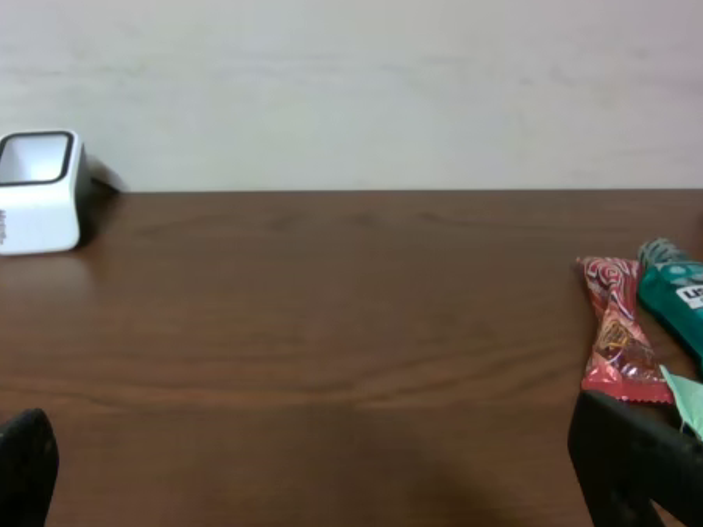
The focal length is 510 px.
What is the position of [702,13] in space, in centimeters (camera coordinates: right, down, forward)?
(36.6, -26.3, 56.6)

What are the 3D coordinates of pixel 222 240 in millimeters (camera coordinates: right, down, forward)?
(-131, -23, 500)

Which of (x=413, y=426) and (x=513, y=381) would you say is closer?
(x=413, y=426)

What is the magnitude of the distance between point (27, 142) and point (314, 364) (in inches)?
14.65

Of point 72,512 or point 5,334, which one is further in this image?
point 5,334

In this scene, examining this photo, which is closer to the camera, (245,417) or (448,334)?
(245,417)

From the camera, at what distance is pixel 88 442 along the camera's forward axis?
28.4 centimetres

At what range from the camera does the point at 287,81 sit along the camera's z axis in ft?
1.793

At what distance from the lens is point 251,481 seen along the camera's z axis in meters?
0.273

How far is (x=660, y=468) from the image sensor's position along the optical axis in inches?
2.96

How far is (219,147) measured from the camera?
1.886 ft

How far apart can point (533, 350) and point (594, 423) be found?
0.312m

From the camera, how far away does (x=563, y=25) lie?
554mm

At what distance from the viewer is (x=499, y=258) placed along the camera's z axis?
0.499m

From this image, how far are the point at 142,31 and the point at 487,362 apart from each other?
0.460m

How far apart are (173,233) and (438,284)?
10.59 inches

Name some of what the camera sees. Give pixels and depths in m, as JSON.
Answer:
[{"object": "red snack packet", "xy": [618, 336], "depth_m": 0.364}]

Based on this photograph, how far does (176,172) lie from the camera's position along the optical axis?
583 mm
